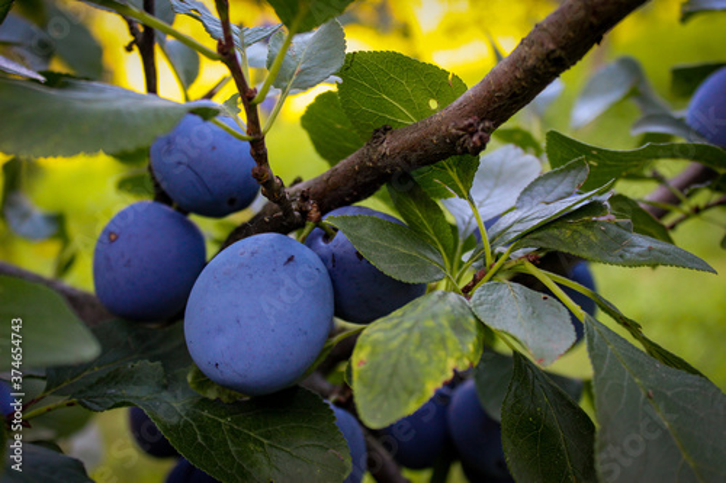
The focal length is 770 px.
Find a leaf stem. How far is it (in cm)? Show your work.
Location: (482, 232)
Opposite edges: (469, 195), (491, 264)
Apparent size = sqrt((491 - 469)**2 + (264 - 195)**2) = 72 px
Physical size ~ 2.0 cm
Distance from the camera = focal length * physical size / apparent size = 770 * 2.0 / 72 = 21.4 cm
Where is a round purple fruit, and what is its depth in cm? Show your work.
Location: (359, 274)
Opposite edges: (325, 216), (386, 314)
Apparent size = sqrt((386 - 325)**2 + (314 - 216)**2) = 115 px
Physical size ~ 3.2 cm
Distance from the camera = focal length * physical size / apparent size = 770 * 3.2 / 115 = 21.4 cm
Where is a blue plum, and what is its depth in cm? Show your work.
Location: (259, 314)
Opposite edges: (222, 385), (296, 241)
Apparent size = sqrt((296 - 222)**2 + (385 - 241)**2) = 162 px
Physical size ~ 4.0 cm
Distance from the camera = focal length * physical size / apparent size = 770 * 4.0 / 162 = 19.0 cm
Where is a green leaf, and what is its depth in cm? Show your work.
Location: (612, 244)
Opposite edges: (520, 240), (715, 270)
Apparent size = sqrt((715 - 520)**2 + (270 - 240)**2) = 197 px
Physical size ~ 5.0 cm
Distance from the camera = focal length * physical size / apparent size = 770 * 5.0 / 197 = 19.5 cm
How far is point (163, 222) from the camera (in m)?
0.245
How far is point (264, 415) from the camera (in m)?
0.207
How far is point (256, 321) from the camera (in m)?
0.188
